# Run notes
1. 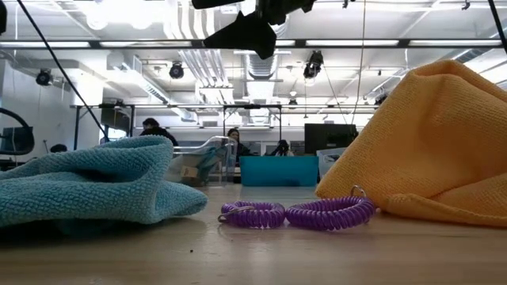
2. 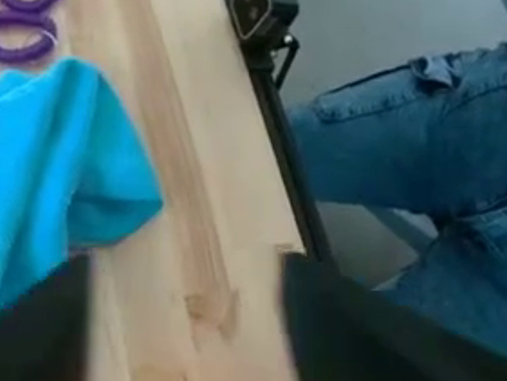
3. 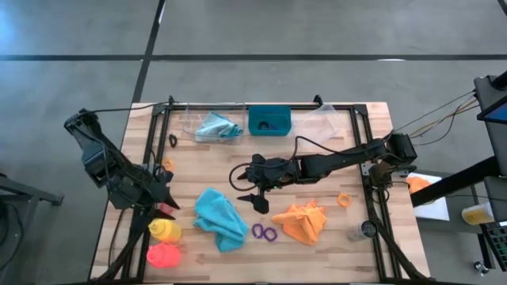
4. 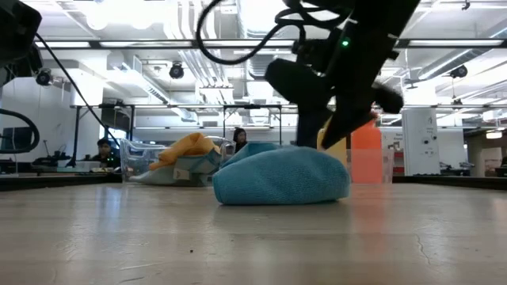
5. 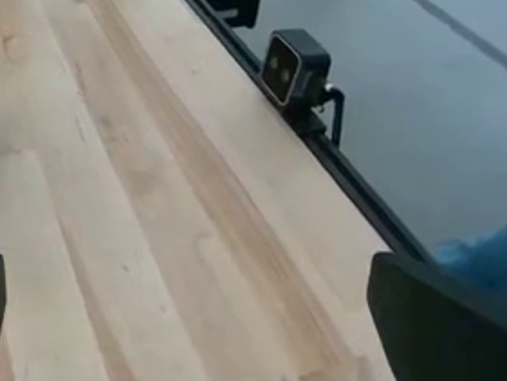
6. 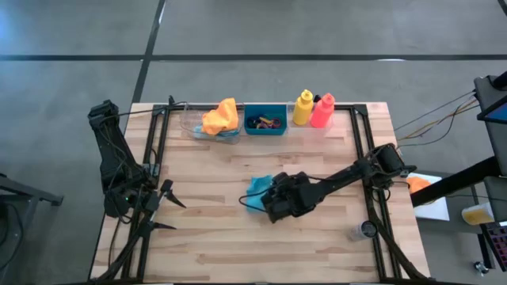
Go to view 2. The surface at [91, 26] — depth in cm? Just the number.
42.5

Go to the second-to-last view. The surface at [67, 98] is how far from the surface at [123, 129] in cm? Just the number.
5.6

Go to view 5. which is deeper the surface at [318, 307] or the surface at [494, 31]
surface at [494, 31]

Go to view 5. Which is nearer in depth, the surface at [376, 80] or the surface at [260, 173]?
surface at [260, 173]

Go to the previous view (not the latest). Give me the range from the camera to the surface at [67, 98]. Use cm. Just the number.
43.1

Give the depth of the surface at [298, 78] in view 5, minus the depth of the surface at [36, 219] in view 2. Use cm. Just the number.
12.3

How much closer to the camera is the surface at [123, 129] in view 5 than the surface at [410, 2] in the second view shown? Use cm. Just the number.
165.7

